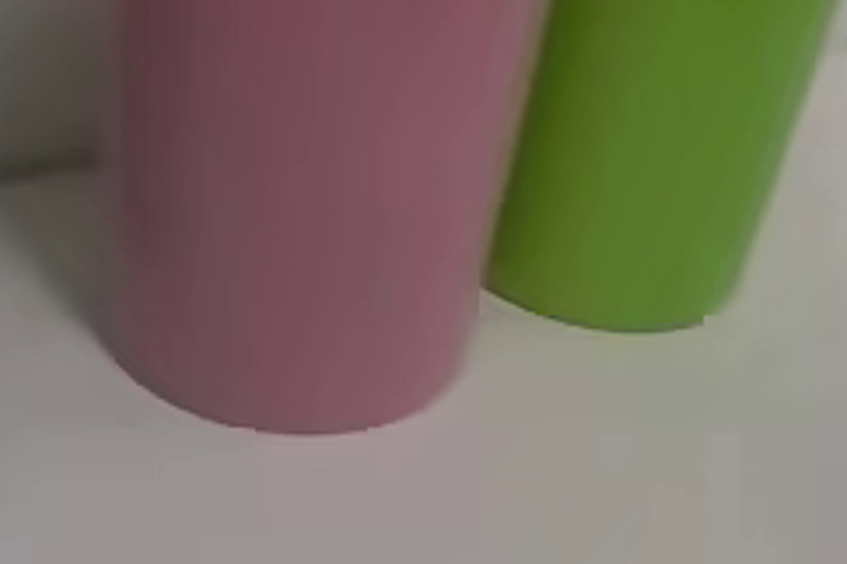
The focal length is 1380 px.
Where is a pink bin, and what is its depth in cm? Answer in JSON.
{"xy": [334, 12], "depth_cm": 42.1}
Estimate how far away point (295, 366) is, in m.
0.493
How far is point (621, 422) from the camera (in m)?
0.546
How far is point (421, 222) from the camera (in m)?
0.476
